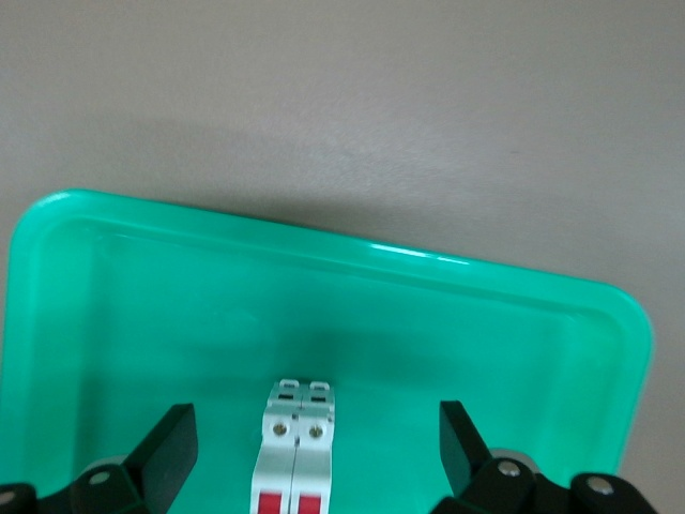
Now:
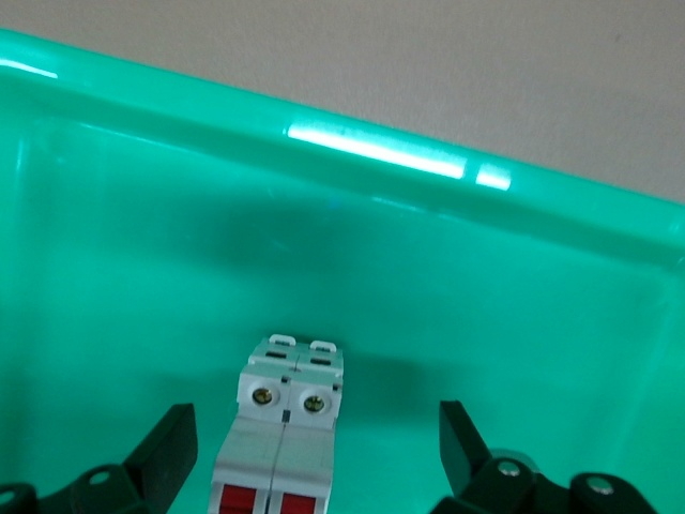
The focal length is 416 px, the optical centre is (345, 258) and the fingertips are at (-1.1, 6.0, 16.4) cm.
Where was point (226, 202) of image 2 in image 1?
[241, 286]
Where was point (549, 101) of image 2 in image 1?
[471, 198]
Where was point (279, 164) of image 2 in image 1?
[279, 259]
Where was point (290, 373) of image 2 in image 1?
[297, 411]
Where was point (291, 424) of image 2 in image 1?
[300, 447]
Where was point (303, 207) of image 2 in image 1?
[298, 285]
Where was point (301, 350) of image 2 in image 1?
[303, 391]
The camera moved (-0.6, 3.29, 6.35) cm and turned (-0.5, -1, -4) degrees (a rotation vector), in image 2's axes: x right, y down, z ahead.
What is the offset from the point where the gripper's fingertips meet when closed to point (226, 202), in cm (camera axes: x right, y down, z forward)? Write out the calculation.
In image 1: (241, 286)
Lens distortion: small
Without the rotation = (241, 286) rotated by (0.5, 1, 4) degrees = (247, 275)
Disparity in y = 275 − 202 = 73 px
Pixels from centre = 275 − 258 = 17 px
Depth = (focal length × move down − pixels from centre × move ahead) ÷ disparity = (416 × 3.29 − 17 × 6.35) ÷ 73 = (1368.64 − 107.95) ÷ 73 = 1260.69 ÷ 73 = 17.3 cm
Right of the camera = (x − centre x) × depth ÷ focal length = (226 − 345) × 17.3 ÷ 416 = -4.9 cm
Down from the camera = (y − centre y) × depth ÷ focal length = (202 − 258) × 17.3 ÷ 416 = -2.3 cm
From the fingertips = (right, down, depth) − fingertips = (-4.9, -2.3, 17.3) − (-1.1, 6.0, 16.4) = (-3.8, -8.3, 0.9) cm
Between the fingers? no
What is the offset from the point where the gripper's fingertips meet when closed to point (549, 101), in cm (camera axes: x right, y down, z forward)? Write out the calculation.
In image 1: (471, 198)
Lens distortion: small
Without the rotation = (471, 198) rotated by (0.5, 1, 4) degrees = (483, 203)
Disparity in y = 203 − 101 = 102 px
Pixels from centre = 203 − 258 = -55 px
Depth = (focal length × move down − pixels from centre × move ahead) ÷ disparity = (416 × 3.29 − (-55) × 6.35) ÷ 102 = (1368.64 − (-349.25)) ÷ 102 = 1717.89 ÷ 102 = 16.8 cm
Right of the camera ≈ 8.4 cm
Down from the camera ≈ -6.5 cm
From the fingertips = (right, down, depth) − fingertips = (8.4, -6.5, 16.8) − (-1.1, 6.0, 16.4) = (9.5, -12.5, 0.4) cm
Between the fingers? no
